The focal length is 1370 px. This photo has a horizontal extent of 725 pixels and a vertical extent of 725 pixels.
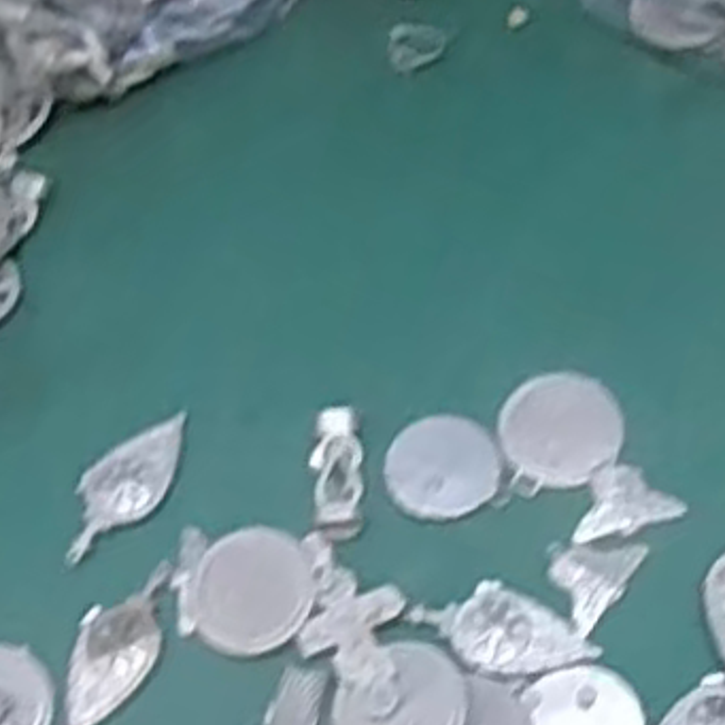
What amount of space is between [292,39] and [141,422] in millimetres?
172

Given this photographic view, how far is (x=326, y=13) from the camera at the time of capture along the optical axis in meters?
0.551

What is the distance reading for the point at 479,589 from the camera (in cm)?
42.1

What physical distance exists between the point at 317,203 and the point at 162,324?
7.2cm

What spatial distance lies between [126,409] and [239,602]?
0.086 m

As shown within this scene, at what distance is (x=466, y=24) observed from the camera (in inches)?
21.54

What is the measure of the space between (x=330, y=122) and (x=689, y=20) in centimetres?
14.1

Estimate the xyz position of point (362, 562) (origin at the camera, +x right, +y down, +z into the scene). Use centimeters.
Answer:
(0.0, 6.2, 42.7)

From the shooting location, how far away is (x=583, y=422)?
449mm

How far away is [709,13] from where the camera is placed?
52.1cm

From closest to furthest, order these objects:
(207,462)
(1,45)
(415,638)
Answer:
1. (415,638)
2. (207,462)
3. (1,45)

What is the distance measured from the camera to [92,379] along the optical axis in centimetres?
47.9

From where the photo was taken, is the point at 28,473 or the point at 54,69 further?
the point at 54,69

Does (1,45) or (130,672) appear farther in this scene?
(1,45)

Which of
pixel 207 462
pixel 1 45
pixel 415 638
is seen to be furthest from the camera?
pixel 1 45

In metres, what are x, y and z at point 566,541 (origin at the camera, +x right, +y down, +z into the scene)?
(0.064, 0.056, 0.429)

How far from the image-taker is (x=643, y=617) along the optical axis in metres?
0.413

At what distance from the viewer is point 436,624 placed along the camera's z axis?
415mm

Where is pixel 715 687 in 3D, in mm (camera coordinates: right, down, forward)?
(104, 96, 394)

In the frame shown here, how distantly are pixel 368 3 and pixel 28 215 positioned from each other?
0.156 m

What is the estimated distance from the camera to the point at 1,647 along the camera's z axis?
429mm

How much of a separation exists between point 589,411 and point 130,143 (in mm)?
207
